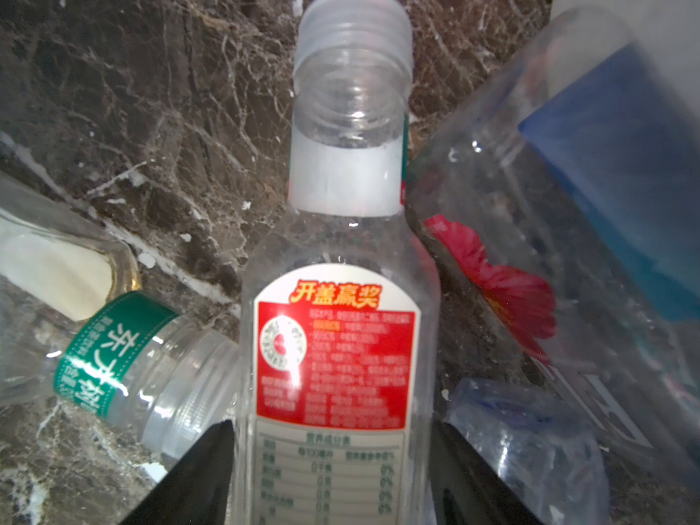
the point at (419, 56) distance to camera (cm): 14.0
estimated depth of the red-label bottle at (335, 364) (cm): 7.3
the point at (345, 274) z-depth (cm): 7.6
